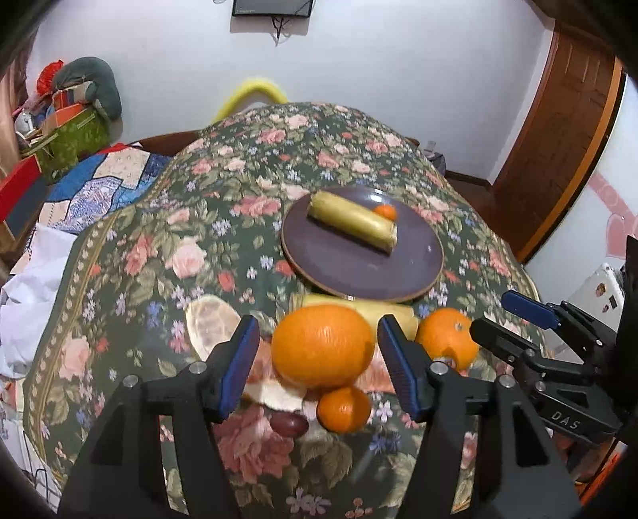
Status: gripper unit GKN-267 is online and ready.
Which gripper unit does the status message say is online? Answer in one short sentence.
The gripper unit online is GKN-267.
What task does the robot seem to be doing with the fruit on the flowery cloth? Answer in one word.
Grasping
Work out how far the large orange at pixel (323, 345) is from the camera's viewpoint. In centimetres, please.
around 12.8cm
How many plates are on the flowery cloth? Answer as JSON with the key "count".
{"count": 1}
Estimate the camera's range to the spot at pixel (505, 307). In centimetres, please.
around 16.6cm
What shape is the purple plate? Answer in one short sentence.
The purple plate is round.
